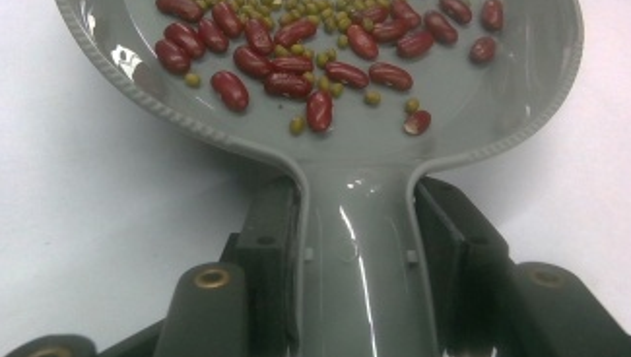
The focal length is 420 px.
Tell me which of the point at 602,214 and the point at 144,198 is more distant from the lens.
That's the point at 602,214.
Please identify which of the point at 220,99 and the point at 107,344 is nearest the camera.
The point at 107,344.
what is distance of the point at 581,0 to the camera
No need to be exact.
24 centimeters, roughly.
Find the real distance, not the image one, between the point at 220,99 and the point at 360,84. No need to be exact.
Somewhere around 5 centimeters.
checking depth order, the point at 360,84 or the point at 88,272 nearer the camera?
Closer: the point at 88,272
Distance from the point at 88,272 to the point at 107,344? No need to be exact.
Looks like 2 centimeters.
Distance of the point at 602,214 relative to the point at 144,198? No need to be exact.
They're about 17 centimeters apart.
